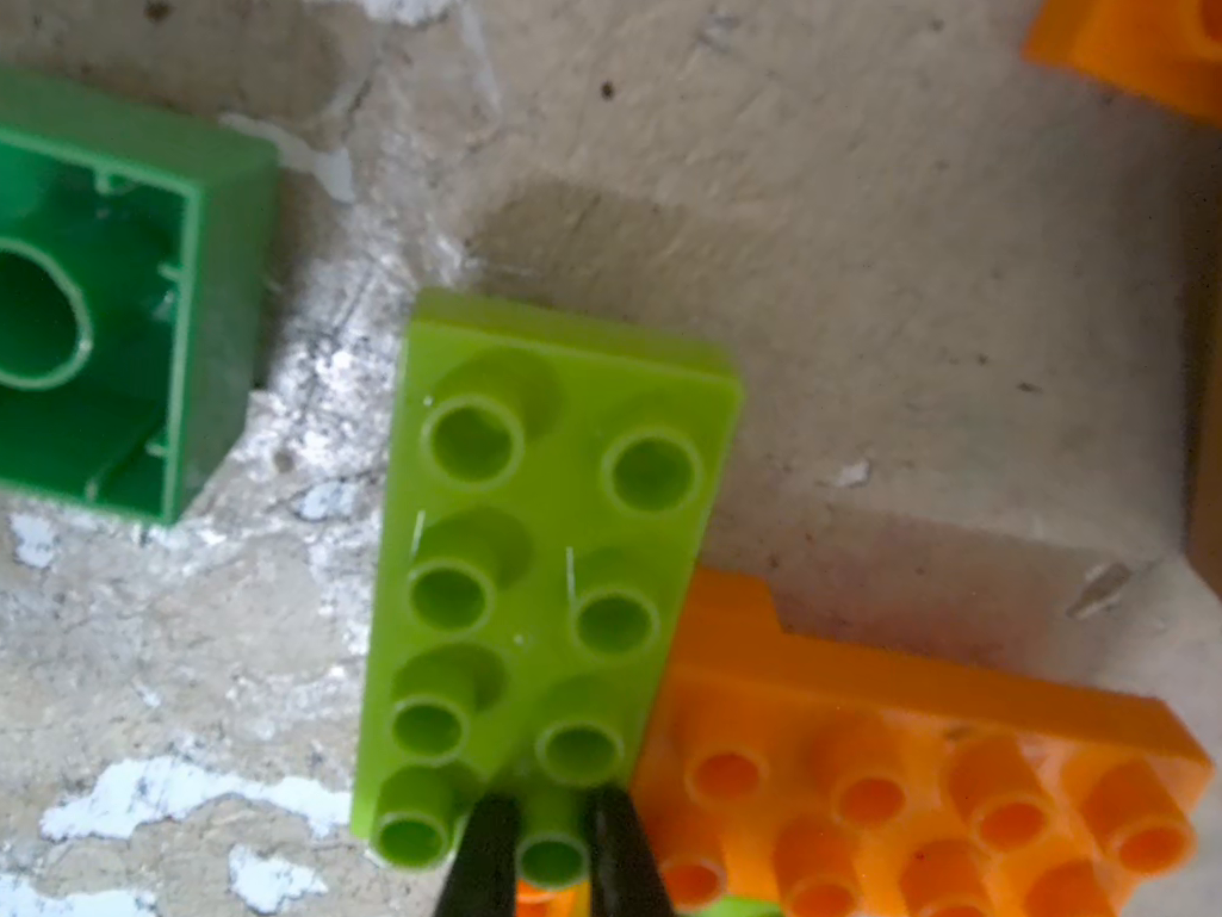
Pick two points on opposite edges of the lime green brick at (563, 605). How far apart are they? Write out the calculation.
Physical size: about 3.0 cm
Edges: (380, 569), (673, 628)
Size in the image = sqrt((673 - 380)^2 + (628 - 569)^2) = 299 px
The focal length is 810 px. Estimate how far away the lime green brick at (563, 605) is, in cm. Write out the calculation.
Depth = focal length * physical size / size in the image = 810 * 3.0 / 299 = 8.1 cm
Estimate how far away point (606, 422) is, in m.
0.076
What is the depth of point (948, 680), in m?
0.092
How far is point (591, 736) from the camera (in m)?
0.090
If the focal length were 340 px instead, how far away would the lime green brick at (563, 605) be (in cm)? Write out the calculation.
Depth = focal length * physical size / size in the image = 340 * 3.0 / 299 = 3.4 cm
